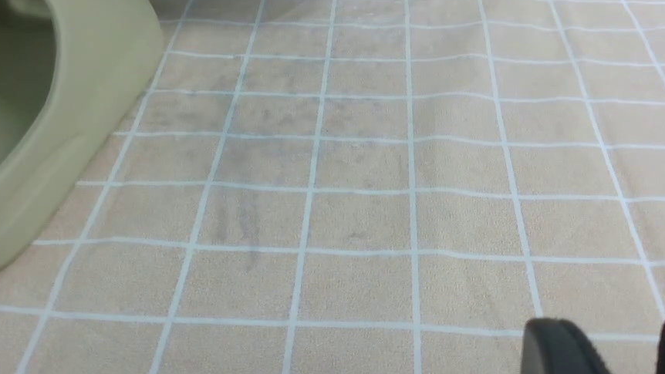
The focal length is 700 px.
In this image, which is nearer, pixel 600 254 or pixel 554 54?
pixel 600 254

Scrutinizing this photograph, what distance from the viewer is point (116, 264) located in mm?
320

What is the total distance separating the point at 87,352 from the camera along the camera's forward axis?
0.28 metres

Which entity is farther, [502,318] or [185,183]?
[185,183]

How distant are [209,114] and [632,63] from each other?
0.26m

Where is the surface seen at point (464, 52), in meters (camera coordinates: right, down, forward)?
(0.084, -0.086, 0.450)

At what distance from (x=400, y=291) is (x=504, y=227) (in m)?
0.06

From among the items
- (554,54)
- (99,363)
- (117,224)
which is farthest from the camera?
(554,54)

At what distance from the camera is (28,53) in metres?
0.40

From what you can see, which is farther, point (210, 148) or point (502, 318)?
point (210, 148)

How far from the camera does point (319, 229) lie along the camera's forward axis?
0.33 metres

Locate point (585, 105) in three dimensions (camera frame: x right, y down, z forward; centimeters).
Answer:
(14.4, -4.7, 40.2)

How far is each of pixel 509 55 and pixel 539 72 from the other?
0.080 ft

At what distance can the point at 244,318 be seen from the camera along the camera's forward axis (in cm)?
29.3

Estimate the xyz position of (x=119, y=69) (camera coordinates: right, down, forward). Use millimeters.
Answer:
(-115, -63, 381)

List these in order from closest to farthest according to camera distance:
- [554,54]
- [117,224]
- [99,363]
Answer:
[99,363]
[117,224]
[554,54]

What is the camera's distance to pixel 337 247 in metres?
0.32

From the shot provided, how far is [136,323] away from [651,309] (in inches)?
8.47

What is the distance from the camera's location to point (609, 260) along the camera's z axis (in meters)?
0.31

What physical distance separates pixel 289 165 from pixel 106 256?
0.339ft

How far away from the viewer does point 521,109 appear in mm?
400

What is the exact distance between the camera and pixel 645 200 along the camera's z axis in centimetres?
34.1
